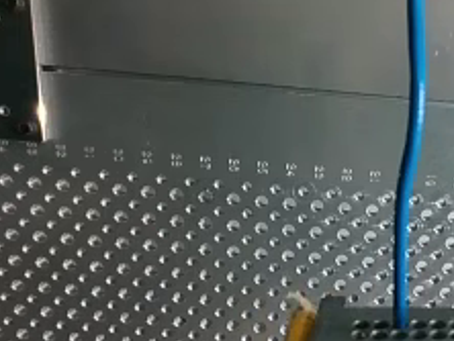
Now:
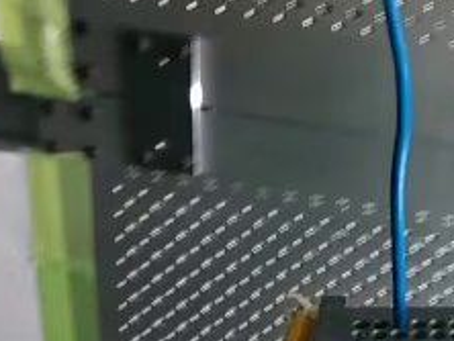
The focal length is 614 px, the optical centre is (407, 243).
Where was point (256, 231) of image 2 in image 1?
[118, 199]
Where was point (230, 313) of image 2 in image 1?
[98, 292]
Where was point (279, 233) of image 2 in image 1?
[142, 200]
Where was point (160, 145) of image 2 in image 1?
[1, 112]
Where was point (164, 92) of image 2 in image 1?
[1, 52]
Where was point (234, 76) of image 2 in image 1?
[76, 30]
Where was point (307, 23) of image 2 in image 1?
out of view
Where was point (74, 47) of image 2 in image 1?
out of view
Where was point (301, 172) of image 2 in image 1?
[160, 131]
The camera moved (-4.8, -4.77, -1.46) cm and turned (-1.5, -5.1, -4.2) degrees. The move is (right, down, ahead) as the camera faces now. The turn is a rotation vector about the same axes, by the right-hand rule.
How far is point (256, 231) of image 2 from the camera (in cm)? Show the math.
In image 1: (118, 199)
Lens distortion: small
Corrected for the turn = (118, 199) rotated by (1.5, 5.1, 4.2) degrees = (186, 166)
Disparity in x = 186 - 256 = -70 px
Pixels from centre = 186 - 407 = -221 px
Depth = (focal length * move right - pixels from centre * move ahead) / disparity = (614 * (-4.8) - (-221) * (-1.46)) / (-70) = (-2947.2 - 322.66) / (-70) = -3269.86 / (-70) = 46.7 cm
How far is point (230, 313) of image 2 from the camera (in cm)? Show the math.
In image 1: (98, 292)
Lens distortion: small
Corrected for the turn = (98, 292) rotated by (1.5, 5.1, 4.2) degrees = (162, 254)
Disparity in x = 162 - 230 = -68 px
Pixels from centre = 162 - 407 = -245 px
Depth = (focal length * move right - pixels from centre * move ahead) / disparity = (614 * (-4.8) - (-245) * (-1.46)) / (-68) = (-2947.2 - 357.7) / (-68) = -3304.9 / (-68) = 48.6 cm
